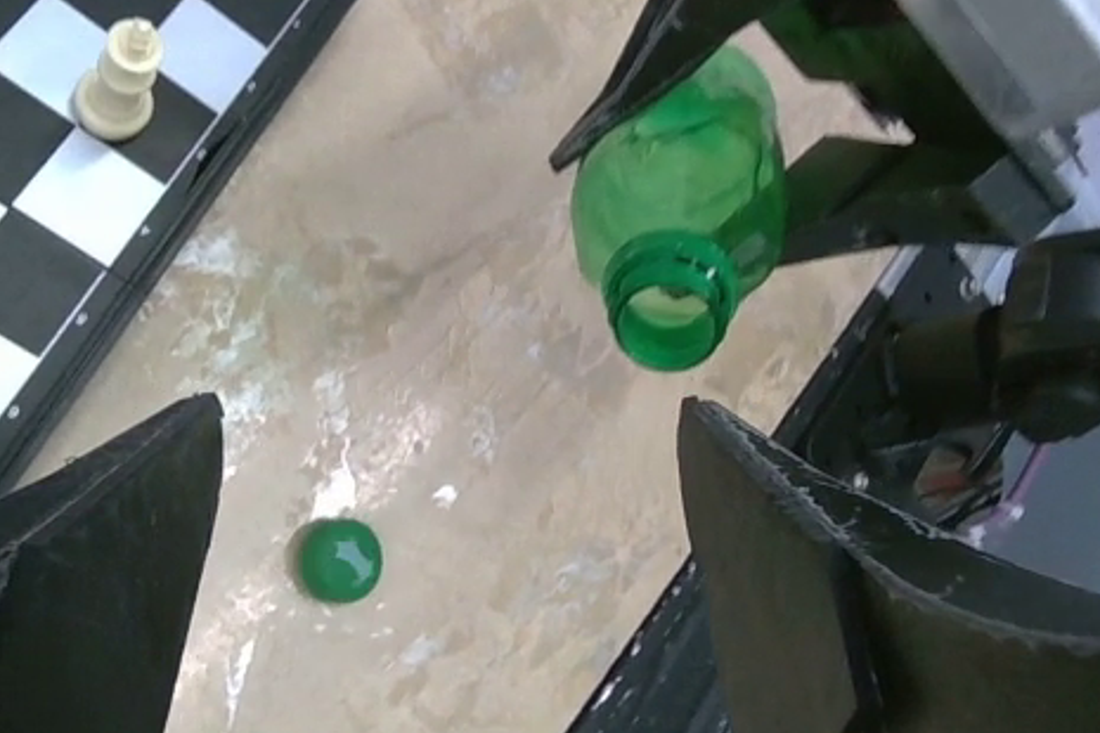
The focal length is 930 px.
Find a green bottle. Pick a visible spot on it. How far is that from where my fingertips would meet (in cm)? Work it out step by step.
Where the fingertips would meet: at (446, 417), depth ≈ 14.8 cm
Green bottle: at (680, 197), depth ≈ 23.0 cm
Forward = object depth - fingertip depth = 23.0 - 14.8 = 8.2 cm
Right of the fingertips ≈ 5.4 cm
Down from the fingertips ≈ -4.1 cm
Total distance = √(forward² + right² + down²) = √(8.2² + 5.4² + (-4.1)²) = 10.6 cm
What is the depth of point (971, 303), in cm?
57.4
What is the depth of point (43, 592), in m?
0.09
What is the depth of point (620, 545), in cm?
41.3
